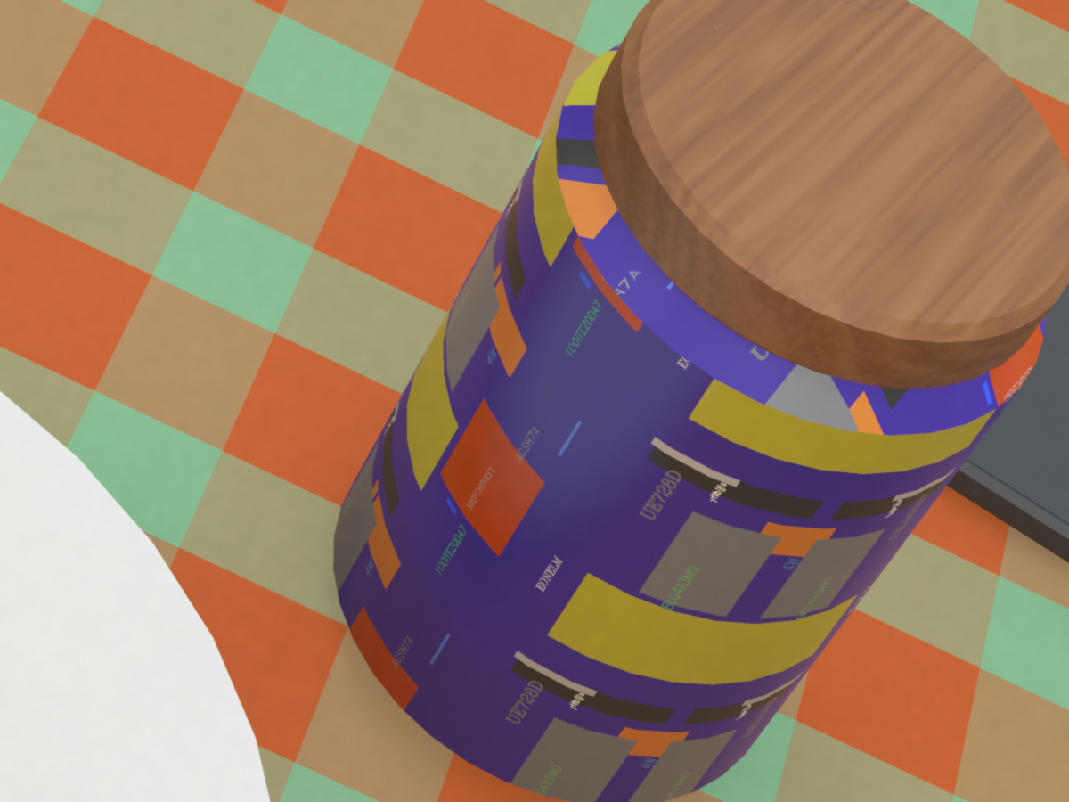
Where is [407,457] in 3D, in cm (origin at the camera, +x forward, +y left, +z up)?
(58.7, 2.1, -0.9)

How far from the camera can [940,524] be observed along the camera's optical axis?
2.257ft

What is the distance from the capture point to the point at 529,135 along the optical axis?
28.12 inches

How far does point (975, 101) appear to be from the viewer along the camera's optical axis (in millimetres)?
559

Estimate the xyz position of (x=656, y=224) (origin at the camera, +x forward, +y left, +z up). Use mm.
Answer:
(524, -18, 26)

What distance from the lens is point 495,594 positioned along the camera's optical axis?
1.883 feet

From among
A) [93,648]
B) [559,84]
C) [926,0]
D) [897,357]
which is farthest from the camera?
[926,0]

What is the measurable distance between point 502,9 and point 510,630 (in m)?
0.199

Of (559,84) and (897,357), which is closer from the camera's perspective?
(897,357)

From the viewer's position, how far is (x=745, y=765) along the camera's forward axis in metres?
0.630

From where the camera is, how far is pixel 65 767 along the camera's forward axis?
559 mm

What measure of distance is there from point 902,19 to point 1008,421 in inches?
6.10

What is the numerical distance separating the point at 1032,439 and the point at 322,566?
6.25 inches

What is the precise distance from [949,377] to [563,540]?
0.069 m

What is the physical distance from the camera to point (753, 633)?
1.869 ft

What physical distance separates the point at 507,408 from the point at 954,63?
0.295 feet

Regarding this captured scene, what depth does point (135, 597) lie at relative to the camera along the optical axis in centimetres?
57.3

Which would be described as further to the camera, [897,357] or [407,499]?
[407,499]

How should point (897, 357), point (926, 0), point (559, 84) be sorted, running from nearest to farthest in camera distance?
1. point (897, 357)
2. point (559, 84)
3. point (926, 0)

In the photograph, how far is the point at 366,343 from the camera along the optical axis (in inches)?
25.99

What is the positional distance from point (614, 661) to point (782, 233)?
0.287 feet

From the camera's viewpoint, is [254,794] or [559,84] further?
[559,84]

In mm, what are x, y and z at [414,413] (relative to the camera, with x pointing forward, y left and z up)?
(587, 20, -2)
